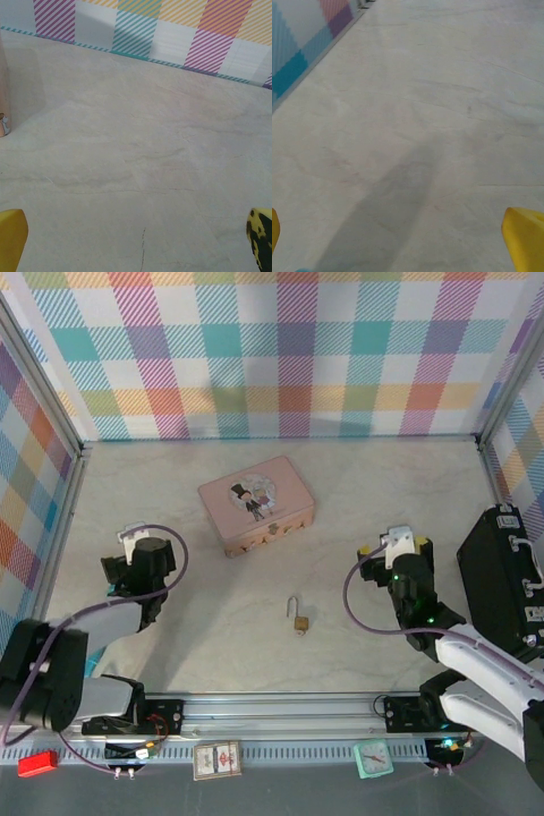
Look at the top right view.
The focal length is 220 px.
What's the camera depth reading for the point at (470, 241), in mm?
162 mm

Which sits in front relative to the camera, the point at (275, 234) or the point at (380, 129)?
the point at (275, 234)

Who's closer to the camera, the point at (301, 194) or the point at (442, 78)?
the point at (301, 194)

Need depth of the point at (539, 184) from the camera. [mm]
182 mm

